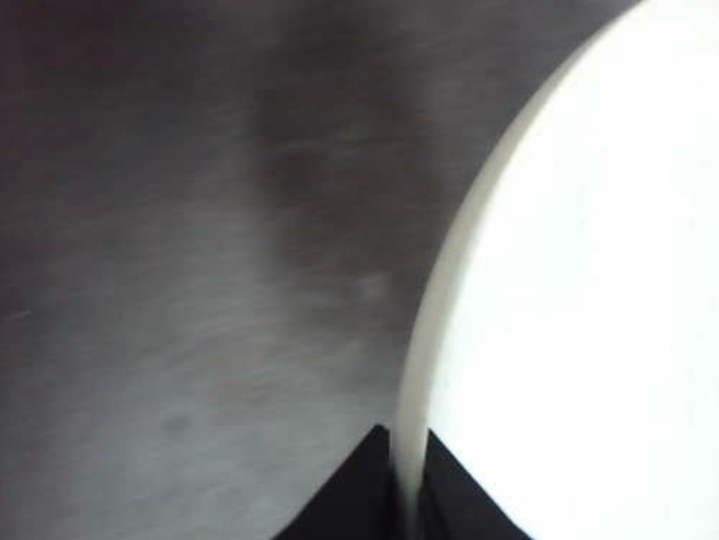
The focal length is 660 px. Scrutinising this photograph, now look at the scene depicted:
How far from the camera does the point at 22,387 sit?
0.214m

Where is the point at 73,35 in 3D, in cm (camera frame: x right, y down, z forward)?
(-9.0, -7.4, 21.6)

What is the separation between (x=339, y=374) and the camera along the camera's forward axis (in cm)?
25.6

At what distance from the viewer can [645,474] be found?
0.171 m

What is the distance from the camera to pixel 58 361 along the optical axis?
0.217 m

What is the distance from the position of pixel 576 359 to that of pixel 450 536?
0.269 ft

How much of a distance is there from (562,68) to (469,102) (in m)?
0.164

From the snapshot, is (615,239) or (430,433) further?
(615,239)

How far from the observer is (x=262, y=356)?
24.4cm

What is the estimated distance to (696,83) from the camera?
0.148 m

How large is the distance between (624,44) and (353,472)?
0.092 meters

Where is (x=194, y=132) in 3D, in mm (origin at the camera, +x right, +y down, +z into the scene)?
(-56, -47, 231)

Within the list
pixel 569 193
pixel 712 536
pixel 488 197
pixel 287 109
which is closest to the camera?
pixel 488 197

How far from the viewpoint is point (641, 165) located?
15.0cm

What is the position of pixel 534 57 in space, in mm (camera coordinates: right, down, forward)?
(77, -93, 287)

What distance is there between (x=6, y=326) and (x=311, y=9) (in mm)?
150

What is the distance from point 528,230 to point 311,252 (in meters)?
0.123

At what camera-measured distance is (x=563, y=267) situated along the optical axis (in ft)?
0.480

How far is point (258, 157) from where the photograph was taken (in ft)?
0.789

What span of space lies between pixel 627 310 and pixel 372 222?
0.122 metres

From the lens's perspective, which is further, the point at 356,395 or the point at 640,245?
the point at 356,395

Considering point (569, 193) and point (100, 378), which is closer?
point (569, 193)

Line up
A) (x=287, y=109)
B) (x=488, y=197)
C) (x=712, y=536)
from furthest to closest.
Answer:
(x=287, y=109), (x=712, y=536), (x=488, y=197)
